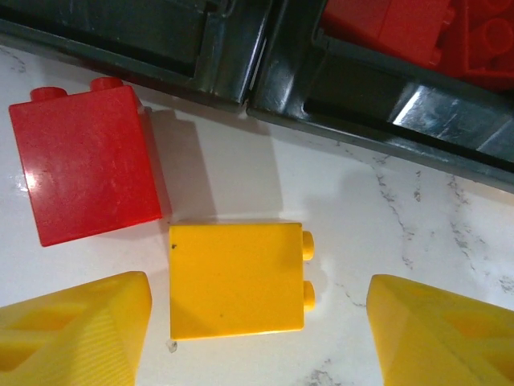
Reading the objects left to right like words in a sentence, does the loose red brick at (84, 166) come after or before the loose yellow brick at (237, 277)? before
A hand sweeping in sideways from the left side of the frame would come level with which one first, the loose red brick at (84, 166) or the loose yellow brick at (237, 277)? the loose red brick
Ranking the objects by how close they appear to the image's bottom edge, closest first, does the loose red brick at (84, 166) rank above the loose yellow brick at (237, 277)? no
